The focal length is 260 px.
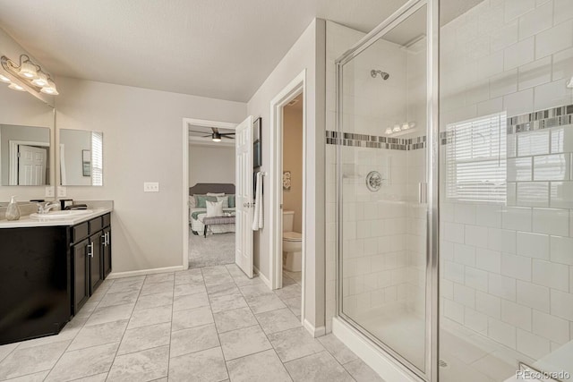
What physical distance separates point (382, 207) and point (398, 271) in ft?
1.80

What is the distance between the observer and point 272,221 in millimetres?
2783

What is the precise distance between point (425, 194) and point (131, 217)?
330 cm

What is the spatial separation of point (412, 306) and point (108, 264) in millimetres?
3259

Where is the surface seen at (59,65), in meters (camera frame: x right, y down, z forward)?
(-2.38, -1.31, 2.69)

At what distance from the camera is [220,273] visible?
3371mm

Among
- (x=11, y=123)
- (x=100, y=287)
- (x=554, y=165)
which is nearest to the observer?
(x=554, y=165)

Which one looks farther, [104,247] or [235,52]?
[104,247]

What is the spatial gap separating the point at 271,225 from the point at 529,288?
2062 millimetres

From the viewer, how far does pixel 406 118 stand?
1996 mm

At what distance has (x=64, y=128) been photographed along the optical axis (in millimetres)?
2957

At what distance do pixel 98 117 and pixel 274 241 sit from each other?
102 inches

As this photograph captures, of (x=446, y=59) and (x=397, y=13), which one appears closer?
(x=397, y=13)

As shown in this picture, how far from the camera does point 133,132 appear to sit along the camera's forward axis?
10.7 ft

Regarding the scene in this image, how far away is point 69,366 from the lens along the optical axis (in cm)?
161

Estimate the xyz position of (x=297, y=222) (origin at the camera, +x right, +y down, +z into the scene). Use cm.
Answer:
(19, 52, 424)

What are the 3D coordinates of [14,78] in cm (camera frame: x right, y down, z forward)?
(-235, -97, 221)

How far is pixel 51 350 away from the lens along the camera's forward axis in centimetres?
176

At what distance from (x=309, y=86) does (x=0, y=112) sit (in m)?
2.55

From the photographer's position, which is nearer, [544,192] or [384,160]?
[544,192]

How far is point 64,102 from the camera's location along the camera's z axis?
2963 mm

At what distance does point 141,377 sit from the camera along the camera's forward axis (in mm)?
1518

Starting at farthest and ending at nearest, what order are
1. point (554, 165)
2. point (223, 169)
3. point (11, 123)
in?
point (223, 169)
point (11, 123)
point (554, 165)
